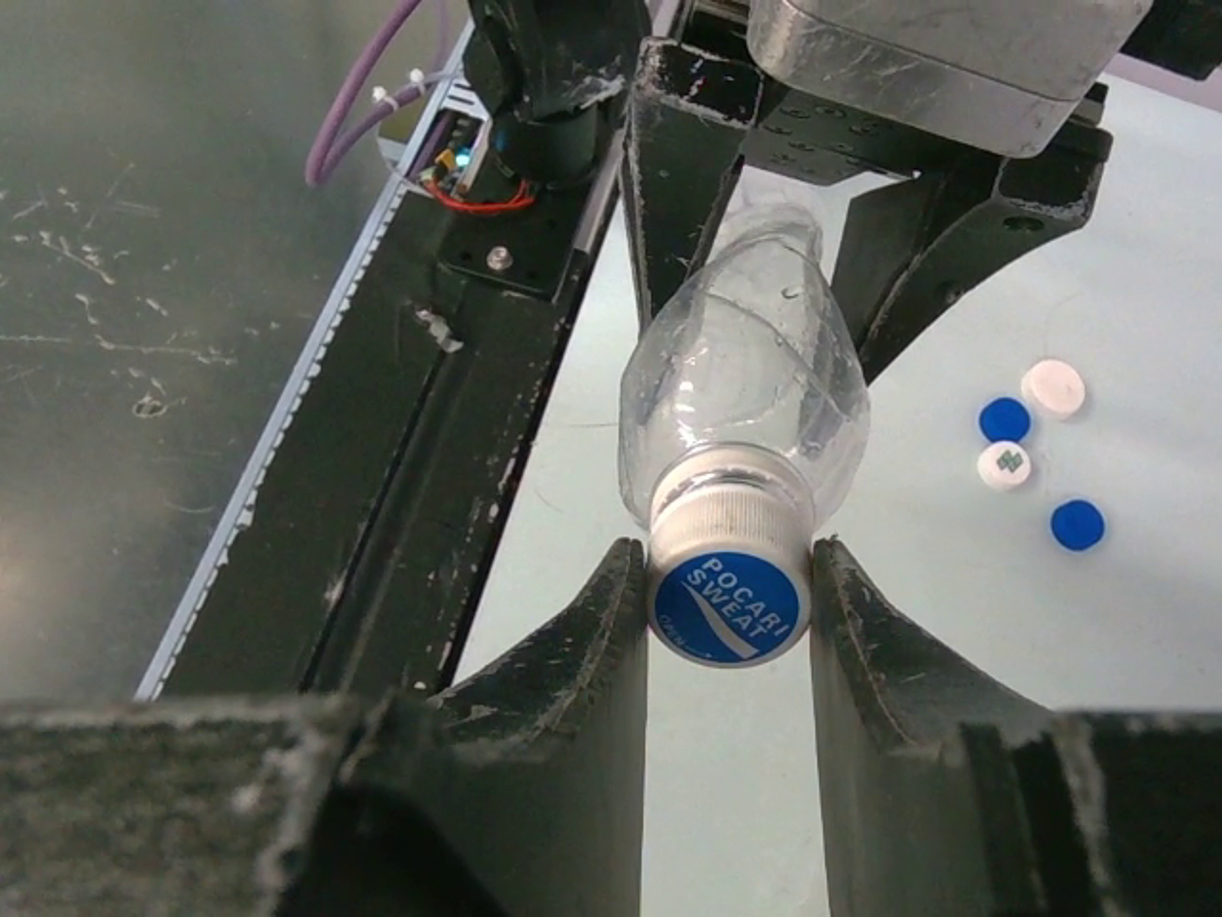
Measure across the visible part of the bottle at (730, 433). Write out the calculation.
True size ≈ 5.5 cm
Endpoints: (619, 433), (865, 433)
Apparent size = 865 - 619 = 246 px
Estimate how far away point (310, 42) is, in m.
0.529
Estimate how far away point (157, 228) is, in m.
0.462
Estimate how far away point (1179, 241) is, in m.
0.619
